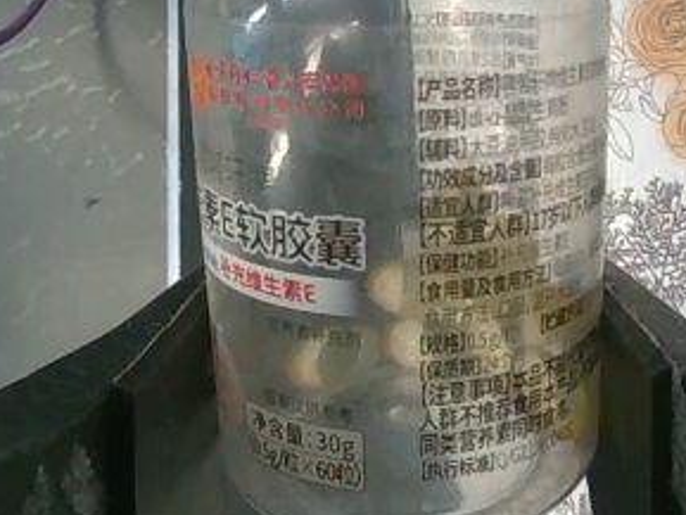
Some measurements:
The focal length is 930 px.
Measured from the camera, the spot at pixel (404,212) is 9 centimeters away.
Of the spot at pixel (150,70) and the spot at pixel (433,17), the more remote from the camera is the spot at pixel (150,70).
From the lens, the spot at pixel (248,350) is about 11 centimeters away.
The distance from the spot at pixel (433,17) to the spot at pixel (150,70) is 42 centimeters.
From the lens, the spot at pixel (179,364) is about 11 centimeters away.
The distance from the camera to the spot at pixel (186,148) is 46 centimeters.
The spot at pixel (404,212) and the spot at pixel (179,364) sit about 3 centimeters from each other.
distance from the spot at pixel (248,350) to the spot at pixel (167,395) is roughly 1 centimeter
